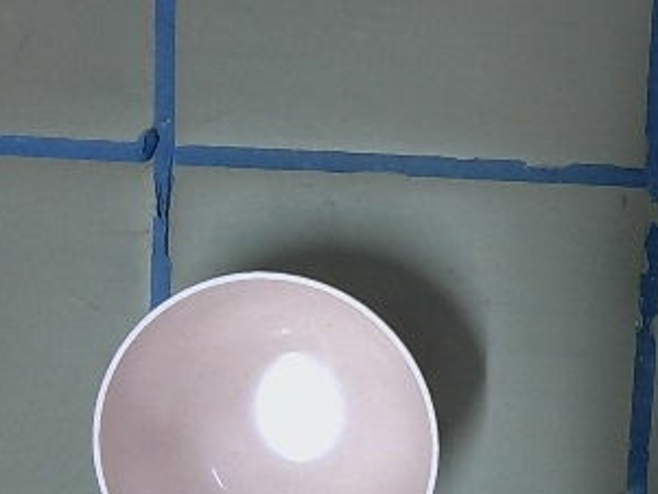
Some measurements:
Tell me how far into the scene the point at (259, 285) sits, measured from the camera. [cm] 44.7 centimetres
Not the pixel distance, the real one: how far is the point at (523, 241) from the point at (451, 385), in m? 0.080 metres
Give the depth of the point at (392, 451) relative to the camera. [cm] 47.9 centimetres
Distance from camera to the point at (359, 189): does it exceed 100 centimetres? No
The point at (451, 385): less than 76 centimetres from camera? Yes
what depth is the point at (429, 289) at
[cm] 49.5 centimetres
